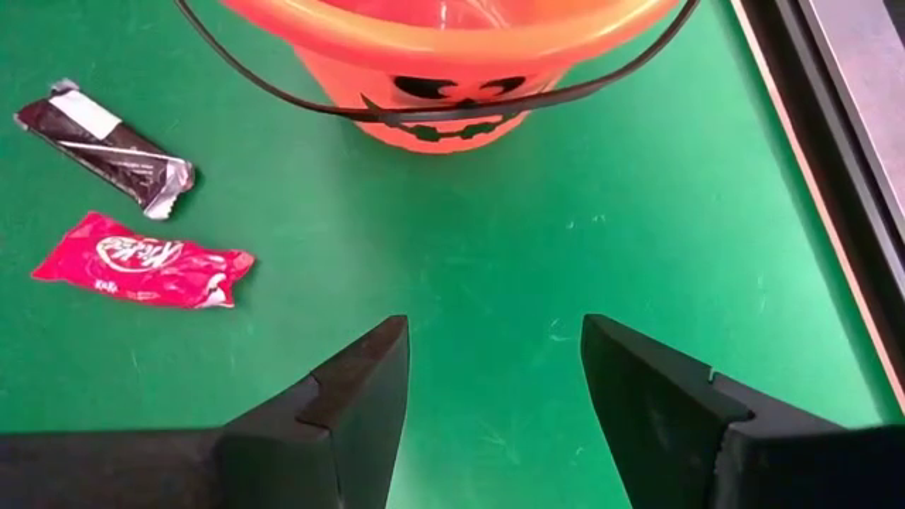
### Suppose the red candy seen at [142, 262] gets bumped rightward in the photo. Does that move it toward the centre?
yes

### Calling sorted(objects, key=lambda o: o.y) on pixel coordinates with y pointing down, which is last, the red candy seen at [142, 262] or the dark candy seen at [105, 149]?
the red candy

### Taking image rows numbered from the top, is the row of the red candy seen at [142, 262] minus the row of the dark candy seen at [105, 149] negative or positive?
positive

